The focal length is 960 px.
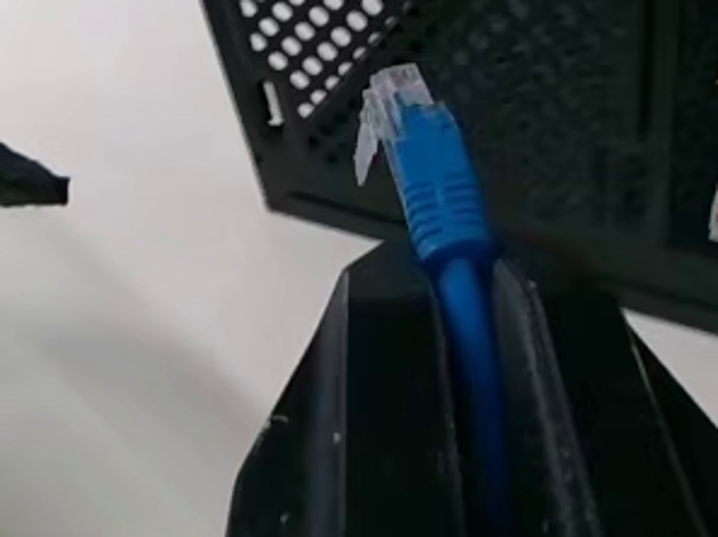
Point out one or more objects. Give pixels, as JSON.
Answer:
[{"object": "blue ethernet cable", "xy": [446, 218]}]

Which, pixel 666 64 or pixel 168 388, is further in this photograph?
pixel 168 388

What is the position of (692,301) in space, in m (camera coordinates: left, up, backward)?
(-0.082, -0.008, -0.237)

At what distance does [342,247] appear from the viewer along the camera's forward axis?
279 mm

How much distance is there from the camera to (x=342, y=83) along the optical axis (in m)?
0.239

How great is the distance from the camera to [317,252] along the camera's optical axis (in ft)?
0.918

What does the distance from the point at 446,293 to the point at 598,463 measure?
24mm

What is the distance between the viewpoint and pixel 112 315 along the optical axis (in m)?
0.273

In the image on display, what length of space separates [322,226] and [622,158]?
99 mm

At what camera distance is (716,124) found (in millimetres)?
195

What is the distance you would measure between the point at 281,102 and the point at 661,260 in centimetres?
10.6

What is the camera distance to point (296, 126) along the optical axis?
0.259 meters

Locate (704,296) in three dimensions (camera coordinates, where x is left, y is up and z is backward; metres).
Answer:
(-0.084, -0.007, -0.234)

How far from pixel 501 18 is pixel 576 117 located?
0.094 ft

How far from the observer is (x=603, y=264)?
0.796ft

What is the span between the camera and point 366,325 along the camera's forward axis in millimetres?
74
